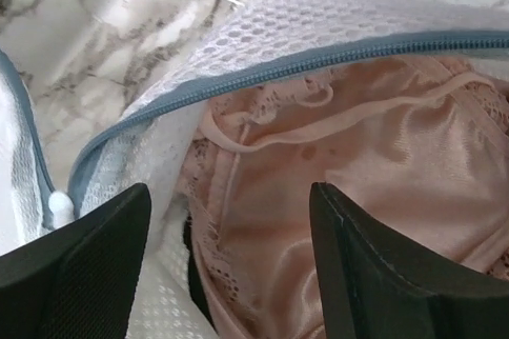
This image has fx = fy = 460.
Would cropping away the left half of the photo leave the pink bra near [390, 162] in it?

yes

From the viewpoint of someone looking back toward the camera, is the pink bra near [390, 162] on their right or left?

left

